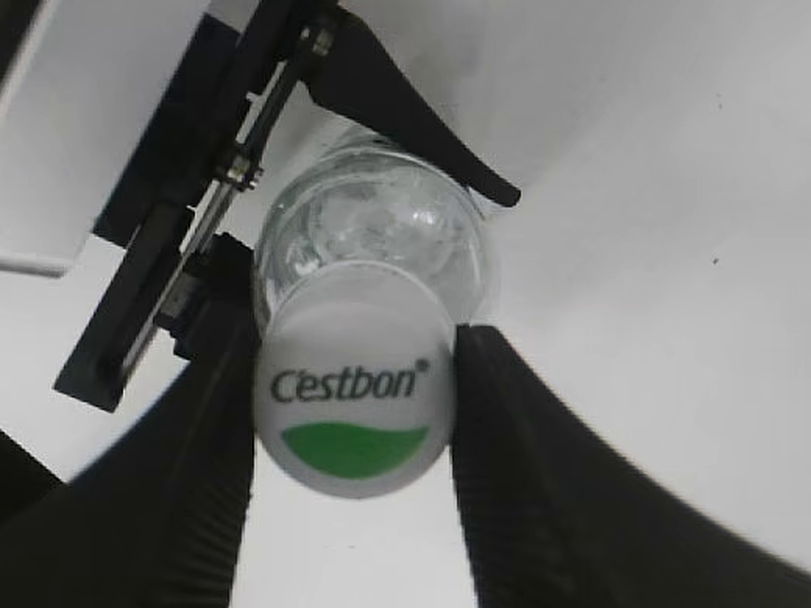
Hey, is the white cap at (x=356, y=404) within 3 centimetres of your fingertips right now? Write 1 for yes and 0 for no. 1
